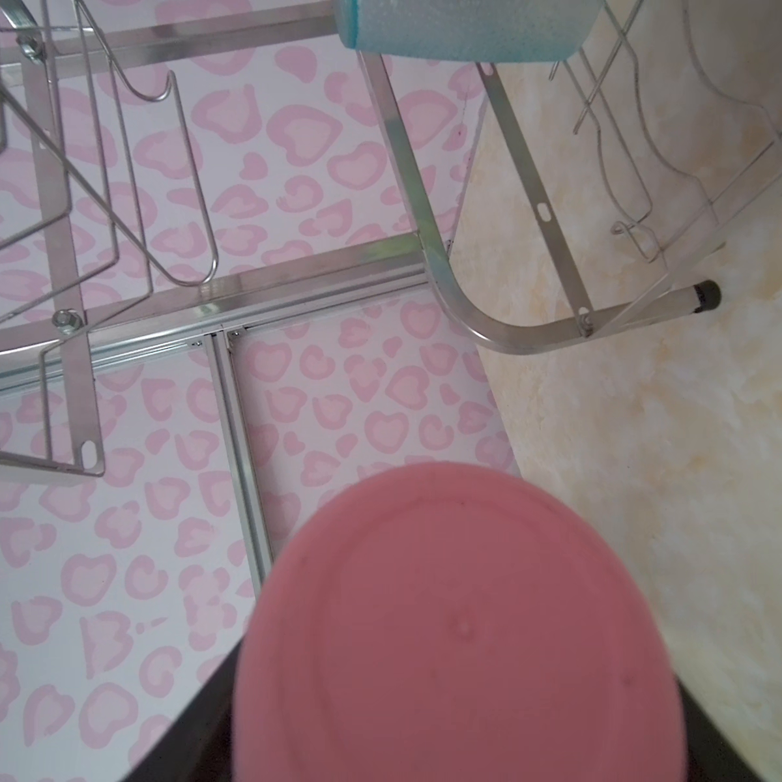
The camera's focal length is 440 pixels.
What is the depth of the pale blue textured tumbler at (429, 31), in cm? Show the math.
True size ≈ 11.8 cm
Endpoints: (339, 31), (590, 31)
Size in the image = 590 − 339 = 251 px
Depth = focal length × true size / size in the image = 440 × 11.8 / 251 = 20.7 cm
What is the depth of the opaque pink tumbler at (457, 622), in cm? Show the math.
True size ≈ 5.9 cm
Endpoints: (250, 622), (653, 622)
Size in the image = 653 − 250 = 403 px
Depth = focal length × true size / size in the image = 440 × 5.9 / 403 = 6.4 cm
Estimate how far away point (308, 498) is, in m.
0.676
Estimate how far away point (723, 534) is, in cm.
28.8
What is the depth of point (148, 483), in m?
0.650
